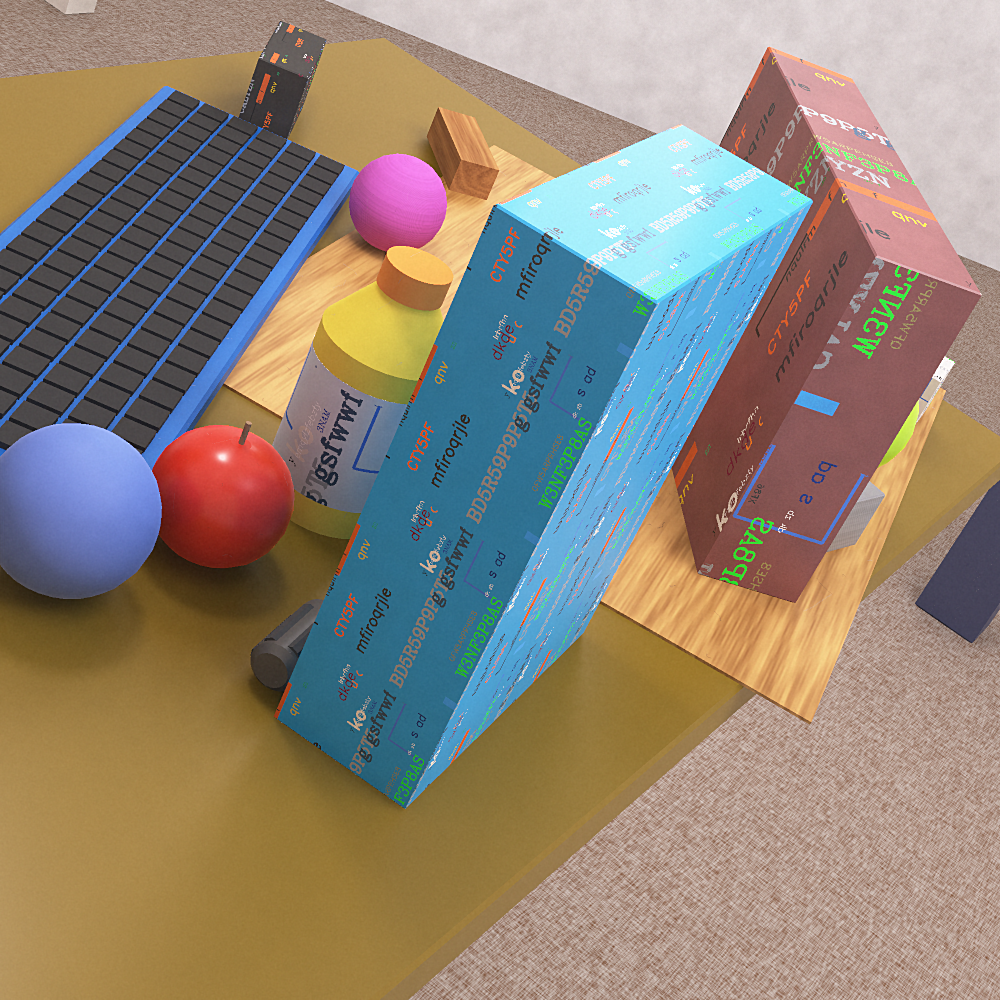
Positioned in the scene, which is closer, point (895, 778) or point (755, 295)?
point (755, 295)

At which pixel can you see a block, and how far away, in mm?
(462, 153), 1159 mm

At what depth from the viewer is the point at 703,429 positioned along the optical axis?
0.937m

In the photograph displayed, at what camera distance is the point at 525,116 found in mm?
3513

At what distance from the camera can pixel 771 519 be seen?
87.1 centimetres

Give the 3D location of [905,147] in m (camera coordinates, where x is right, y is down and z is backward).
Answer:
(0.847, -0.736, -3.741)

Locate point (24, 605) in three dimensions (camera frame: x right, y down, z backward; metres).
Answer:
(-0.180, 0.040, -0.678)

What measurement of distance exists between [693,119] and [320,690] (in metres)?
3.209

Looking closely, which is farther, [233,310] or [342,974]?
[233,310]

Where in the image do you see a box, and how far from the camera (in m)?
(282,79), 1.088 m

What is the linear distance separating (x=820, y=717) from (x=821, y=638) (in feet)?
4.364

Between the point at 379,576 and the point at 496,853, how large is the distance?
0.117 m

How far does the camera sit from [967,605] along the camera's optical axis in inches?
96.84

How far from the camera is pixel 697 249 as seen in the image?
0.604 metres

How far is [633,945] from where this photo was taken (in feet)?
5.664

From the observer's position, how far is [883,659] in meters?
2.350

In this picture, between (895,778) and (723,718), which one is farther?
(895,778)

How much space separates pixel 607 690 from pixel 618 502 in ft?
0.387

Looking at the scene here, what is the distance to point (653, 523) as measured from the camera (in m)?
0.911
